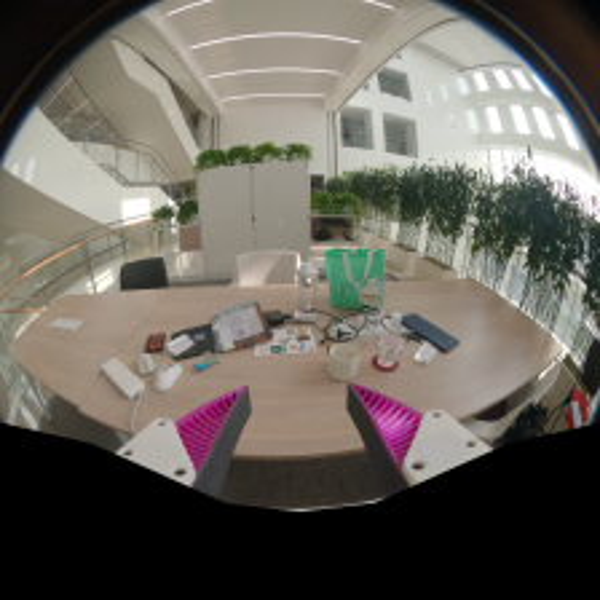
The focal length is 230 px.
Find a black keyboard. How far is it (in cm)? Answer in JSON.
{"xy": [443, 341], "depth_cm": 74.4}
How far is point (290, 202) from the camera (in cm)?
298.3
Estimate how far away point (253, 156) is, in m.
2.734
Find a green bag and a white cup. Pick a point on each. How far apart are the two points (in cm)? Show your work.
Green bag: at (354, 277), depth ≈ 95.3 cm
White cup: at (341, 362), depth ≈ 59.9 cm
Offset in the image plane ≈ 28.4 cm
Depth offset = 95.3 − 59.9 = 35.4 cm
Distance = √(offset in the image plane² + depth offset²) = √(28.4² + 35.4²) = 45.4 cm
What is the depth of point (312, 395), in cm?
58.2
